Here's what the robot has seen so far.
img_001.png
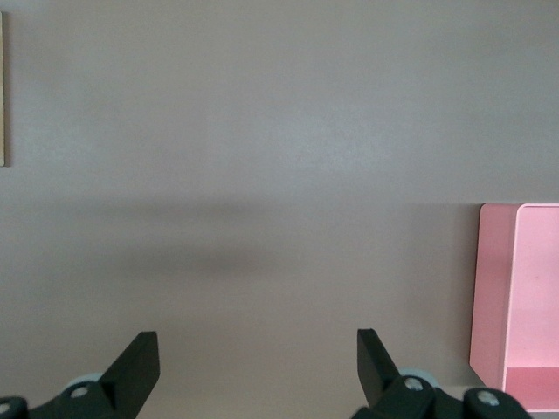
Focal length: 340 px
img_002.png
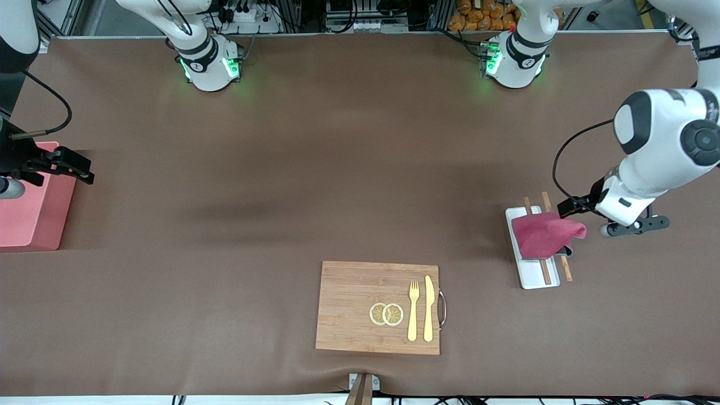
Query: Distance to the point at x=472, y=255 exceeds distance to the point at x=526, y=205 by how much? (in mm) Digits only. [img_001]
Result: 105
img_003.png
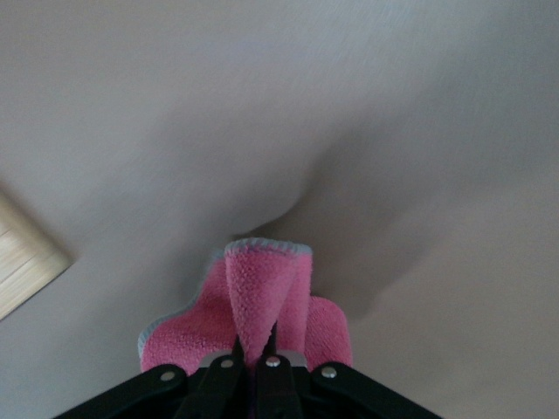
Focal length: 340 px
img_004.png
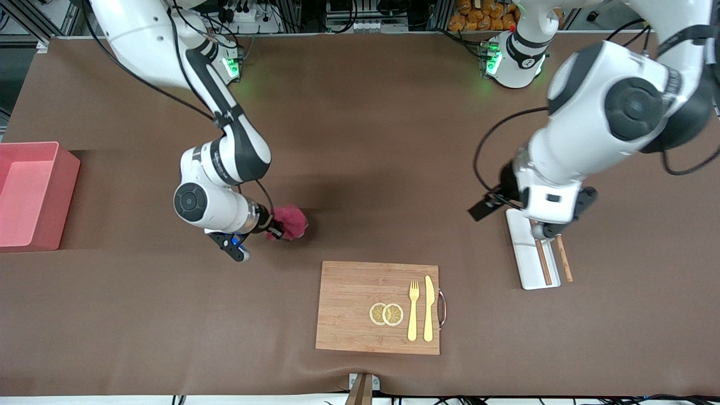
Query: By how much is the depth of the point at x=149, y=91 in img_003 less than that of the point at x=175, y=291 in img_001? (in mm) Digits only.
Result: 383
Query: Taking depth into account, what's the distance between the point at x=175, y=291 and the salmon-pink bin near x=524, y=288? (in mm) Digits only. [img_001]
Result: 608
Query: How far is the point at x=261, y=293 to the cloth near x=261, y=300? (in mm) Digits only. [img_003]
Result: 3
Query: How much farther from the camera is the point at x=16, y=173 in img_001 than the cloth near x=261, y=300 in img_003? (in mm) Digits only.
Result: 414
